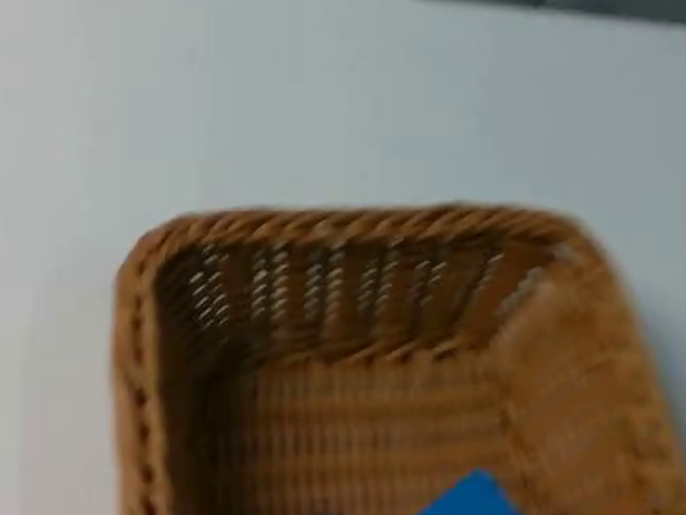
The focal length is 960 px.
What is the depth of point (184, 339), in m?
0.379
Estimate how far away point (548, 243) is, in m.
0.394
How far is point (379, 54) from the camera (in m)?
0.518
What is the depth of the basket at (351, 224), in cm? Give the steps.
Real size ≈ 20.2 cm
Opposite edges: (117, 434), (674, 434)
Apparent size = 674 − 117 = 557 px
Depth = focal length × real size ÷ apparent size = 960 × 20.2 ÷ 557 = 34.8 cm
